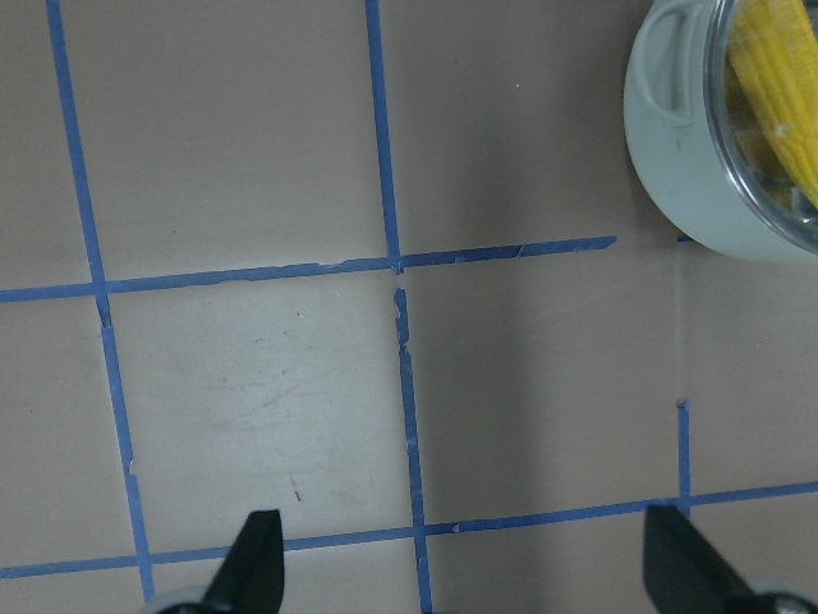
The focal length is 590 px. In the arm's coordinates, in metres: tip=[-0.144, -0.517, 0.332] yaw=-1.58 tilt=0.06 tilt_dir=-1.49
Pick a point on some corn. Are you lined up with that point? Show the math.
Corn: pixel (771, 45)
Going straight down, the gripper lands at: (405, 335)
Offset right in the image ≈ 0.238 m
Offset up in the image ≈ 0.199 m
Image right, in the arm's axes = (cos(yaw), sin(yaw)) = (cos(-1.58), sin(-1.58)) = (-0.009, -1.000)
Image up, in the arm's axes = (-sin(yaw), cos(yaw)) = (1.000, -0.009)
Move = offset right × image right + offset up × image up = 0.238 × (-0.009, -1.000) + 0.199 × (1.000, -0.009) = (0.197, -0.240) m
New position = tip + move = (-0.144, -0.517) + (0.197, -0.240) = (0.053, -0.757) m
Distance to move = √(0.197² + (-0.240)²) = 0.310 m
Lined up (within 0.02 m)? 0.310 ≥ 0.02, so no
